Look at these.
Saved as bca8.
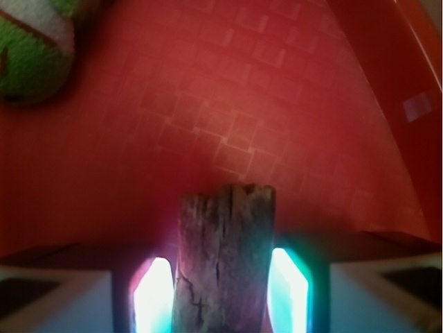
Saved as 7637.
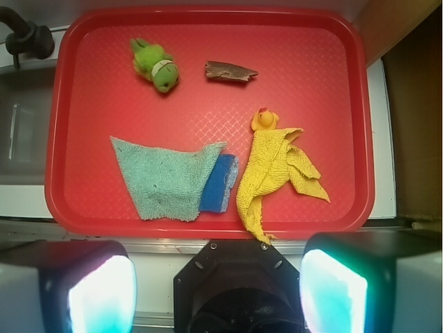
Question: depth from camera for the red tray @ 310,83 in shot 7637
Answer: 0.295 m or so.

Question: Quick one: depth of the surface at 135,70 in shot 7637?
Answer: Around 0.280 m.

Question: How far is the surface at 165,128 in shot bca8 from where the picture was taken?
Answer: Approximately 0.055 m.

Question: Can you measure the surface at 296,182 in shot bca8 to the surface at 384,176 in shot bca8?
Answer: They're about 0.025 m apart.

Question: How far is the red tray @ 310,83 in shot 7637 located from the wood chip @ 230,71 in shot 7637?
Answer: About 0.109 m.

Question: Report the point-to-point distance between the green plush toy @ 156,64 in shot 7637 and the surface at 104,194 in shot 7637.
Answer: Around 0.174 m.

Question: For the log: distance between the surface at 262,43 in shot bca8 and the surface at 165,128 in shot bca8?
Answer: I'd say 0.032 m.

